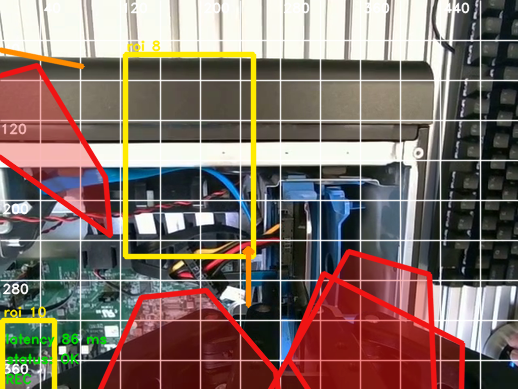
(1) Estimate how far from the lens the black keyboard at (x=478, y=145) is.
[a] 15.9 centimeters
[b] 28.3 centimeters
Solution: [b]
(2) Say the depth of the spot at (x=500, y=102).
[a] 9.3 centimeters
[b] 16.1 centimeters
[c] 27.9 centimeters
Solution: [c]
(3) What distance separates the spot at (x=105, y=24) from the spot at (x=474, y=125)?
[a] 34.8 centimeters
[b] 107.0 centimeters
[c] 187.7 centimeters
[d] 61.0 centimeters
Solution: [a]
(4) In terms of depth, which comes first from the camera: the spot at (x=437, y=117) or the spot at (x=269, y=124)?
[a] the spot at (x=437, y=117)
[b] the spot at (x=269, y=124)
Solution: [b]
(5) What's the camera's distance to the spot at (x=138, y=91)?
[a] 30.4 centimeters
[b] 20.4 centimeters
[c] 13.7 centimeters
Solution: [c]
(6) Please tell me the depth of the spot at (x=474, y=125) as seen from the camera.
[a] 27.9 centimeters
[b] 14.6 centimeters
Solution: [a]
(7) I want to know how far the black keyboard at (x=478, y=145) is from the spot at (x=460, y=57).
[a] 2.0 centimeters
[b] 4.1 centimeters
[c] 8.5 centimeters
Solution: [c]
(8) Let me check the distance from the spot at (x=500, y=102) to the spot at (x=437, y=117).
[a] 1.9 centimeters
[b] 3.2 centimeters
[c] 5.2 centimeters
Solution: [c]
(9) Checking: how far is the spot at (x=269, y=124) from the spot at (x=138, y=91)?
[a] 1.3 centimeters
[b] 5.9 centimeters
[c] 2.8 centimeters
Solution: [b]
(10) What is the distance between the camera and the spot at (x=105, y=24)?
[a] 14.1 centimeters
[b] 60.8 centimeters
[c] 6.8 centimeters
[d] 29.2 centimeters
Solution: [d]
